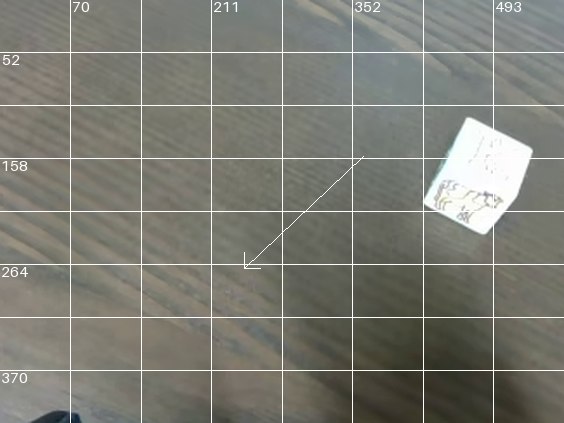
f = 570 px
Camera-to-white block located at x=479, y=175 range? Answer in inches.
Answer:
8.3
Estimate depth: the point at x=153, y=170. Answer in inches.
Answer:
9.0
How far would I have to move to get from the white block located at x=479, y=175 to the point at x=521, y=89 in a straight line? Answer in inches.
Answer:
4.1
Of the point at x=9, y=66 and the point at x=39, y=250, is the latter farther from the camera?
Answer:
nope
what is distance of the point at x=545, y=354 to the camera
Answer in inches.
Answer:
8.1
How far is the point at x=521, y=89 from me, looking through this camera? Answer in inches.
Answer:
11.3
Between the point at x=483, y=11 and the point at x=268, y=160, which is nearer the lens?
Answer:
point at x=268, y=160
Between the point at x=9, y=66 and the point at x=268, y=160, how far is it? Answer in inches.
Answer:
4.4
